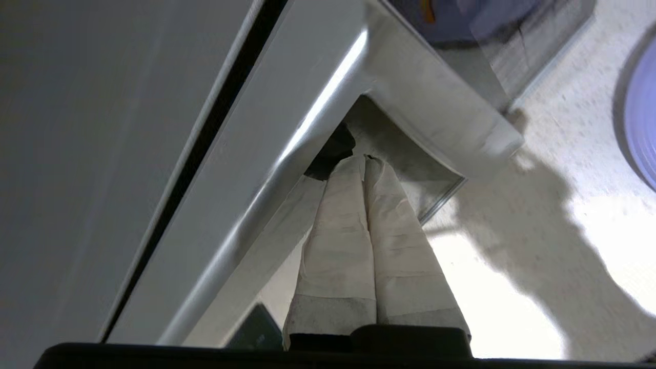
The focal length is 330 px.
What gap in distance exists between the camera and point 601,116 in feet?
0.92

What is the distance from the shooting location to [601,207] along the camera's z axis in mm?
281

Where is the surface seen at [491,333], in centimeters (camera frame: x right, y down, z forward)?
(16.5, 15.0, 33.0)

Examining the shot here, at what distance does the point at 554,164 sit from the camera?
0.979ft

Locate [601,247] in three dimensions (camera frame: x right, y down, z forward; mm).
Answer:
(236, 54, 281)

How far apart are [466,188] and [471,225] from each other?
0.04 meters

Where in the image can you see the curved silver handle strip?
(425, 97)

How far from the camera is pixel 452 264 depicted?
35.0 cm

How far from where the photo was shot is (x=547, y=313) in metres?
0.30

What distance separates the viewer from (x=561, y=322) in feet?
0.98

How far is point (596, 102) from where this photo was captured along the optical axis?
0.922 ft

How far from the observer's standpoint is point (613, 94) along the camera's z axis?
274 mm

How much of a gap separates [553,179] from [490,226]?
2.79 inches

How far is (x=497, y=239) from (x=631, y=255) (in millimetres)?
101

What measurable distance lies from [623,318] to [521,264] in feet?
0.27
